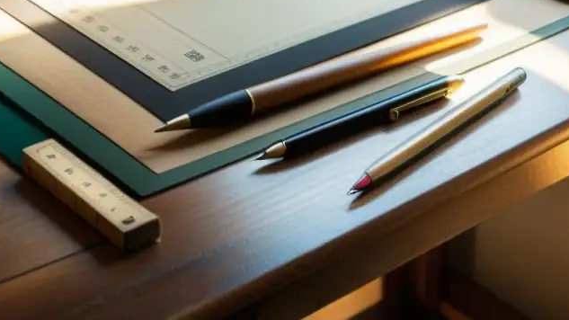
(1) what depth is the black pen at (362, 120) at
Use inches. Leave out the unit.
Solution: 49.6
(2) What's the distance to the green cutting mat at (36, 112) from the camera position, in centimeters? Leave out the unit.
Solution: 127.9
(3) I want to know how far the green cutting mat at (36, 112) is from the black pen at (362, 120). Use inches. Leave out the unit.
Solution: 8.3
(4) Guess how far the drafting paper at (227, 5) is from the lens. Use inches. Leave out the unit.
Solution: 55.6
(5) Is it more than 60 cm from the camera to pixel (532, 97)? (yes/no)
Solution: Yes.
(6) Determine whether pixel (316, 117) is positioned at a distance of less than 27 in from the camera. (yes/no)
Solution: No.
